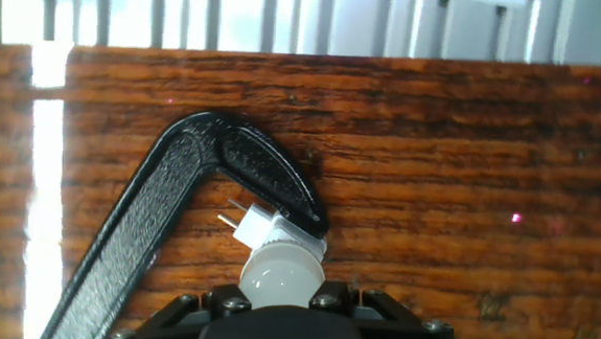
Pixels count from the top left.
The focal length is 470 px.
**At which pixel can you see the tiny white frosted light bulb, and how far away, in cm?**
[281, 273], 22.9 cm

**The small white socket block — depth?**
~33.9 cm

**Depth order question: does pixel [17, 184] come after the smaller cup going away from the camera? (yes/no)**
I'd need a view that shows the smaller cup, and this one doesn't.

